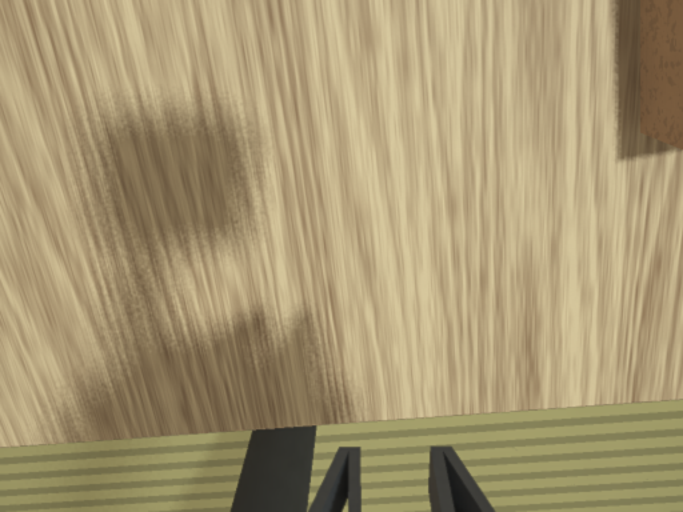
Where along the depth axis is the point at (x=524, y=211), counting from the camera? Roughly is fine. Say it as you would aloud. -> nine inches
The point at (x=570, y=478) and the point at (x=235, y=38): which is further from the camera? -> the point at (x=570, y=478)
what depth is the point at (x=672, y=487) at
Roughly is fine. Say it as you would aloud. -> forty-eight inches
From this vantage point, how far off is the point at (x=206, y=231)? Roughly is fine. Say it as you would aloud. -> nine inches
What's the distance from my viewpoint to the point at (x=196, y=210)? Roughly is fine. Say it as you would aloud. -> nine inches
